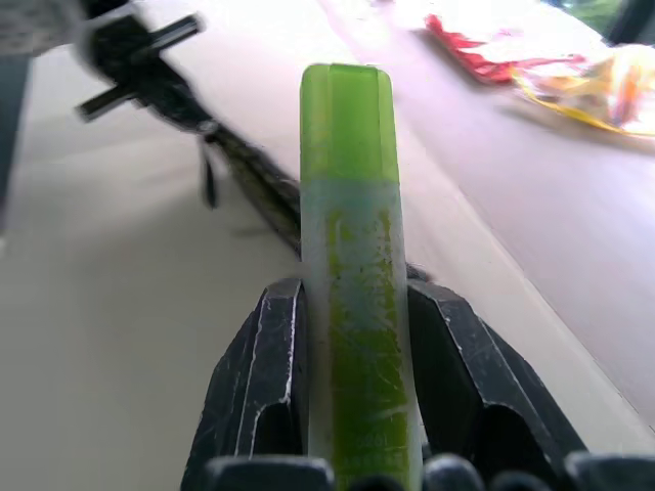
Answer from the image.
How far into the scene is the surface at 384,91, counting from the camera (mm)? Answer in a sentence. From the look of it, the surface at 384,91 is 106mm from the camera.
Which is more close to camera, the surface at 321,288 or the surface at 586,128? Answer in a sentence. From the camera's viewpoint, the closer of the surface at 321,288 and the surface at 586,128 is the surface at 321,288.
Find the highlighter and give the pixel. 353,308
